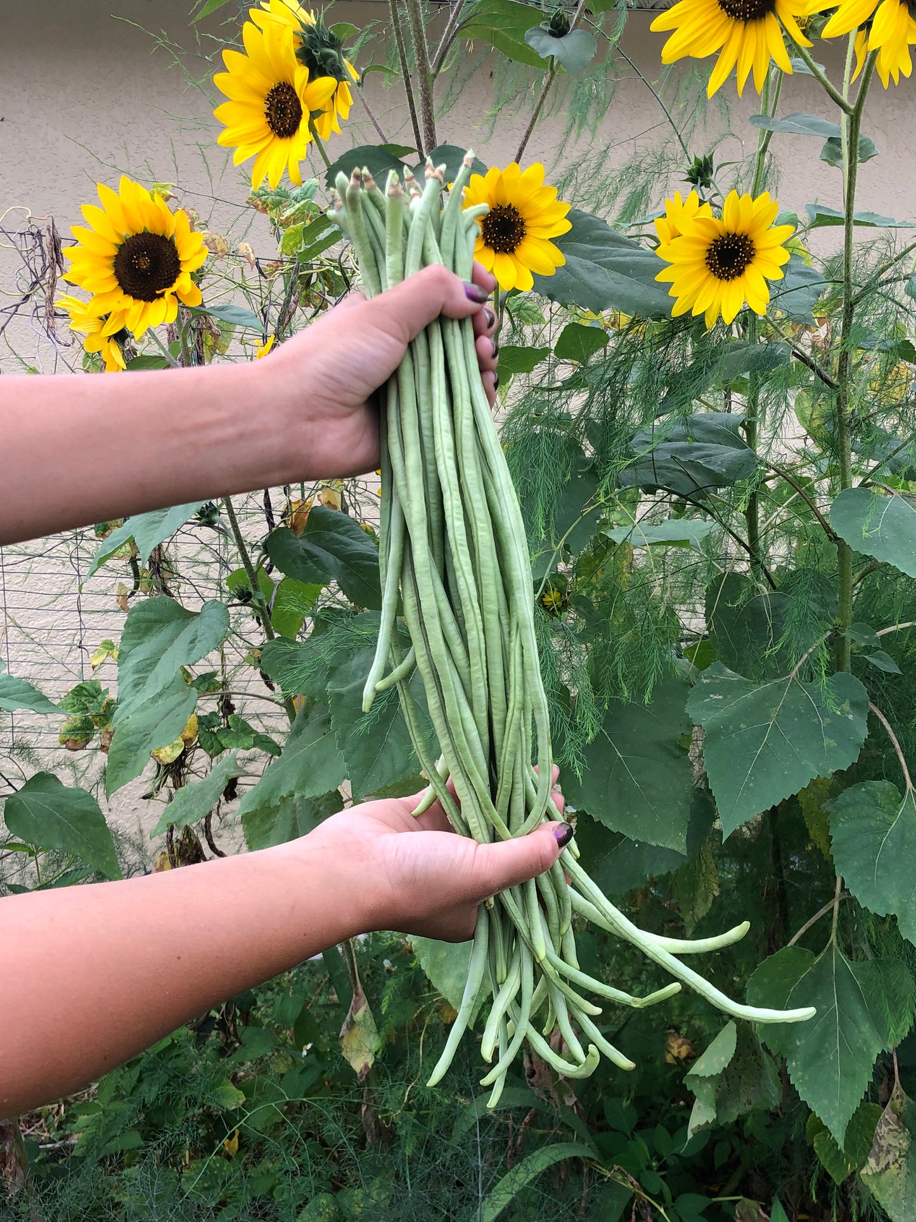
<question>How wide is the yellowing leaf @ (359, 1035), for grasping purposes?
(a) 0.6 inches
(b) 0.2 inches
(c) 1.1 inches
(d) 0.4 inches</question>
<answer>c</answer>
<question>How far does the yellowing leaf @ (359, 1035) lie from the point of view of this shot?
(a) 23.2 inches
(b) 100.2 inches
(c) 61.5 inches
(d) 37.8 inches</question>
<answer>d</answer>
<question>What's the camera depth reading for the sunflower @ (269, 103)?
(a) 189.5 inches
(b) 30.3 inches
(c) 102.9 inches
(d) 55.9 inches</question>
<answer>b</answer>
<question>open gripper how much for the leaf with holes @ (773, 736)?
(a) 13.7 inches
(b) 2.0 inches
(c) 7.3 inches
(d) 3.9 inches</question>
<answer>d</answer>
<question>Is the bundle of long beans's width under 6 inches?
(a) No
(b) Yes</question>
<answer>b</answer>
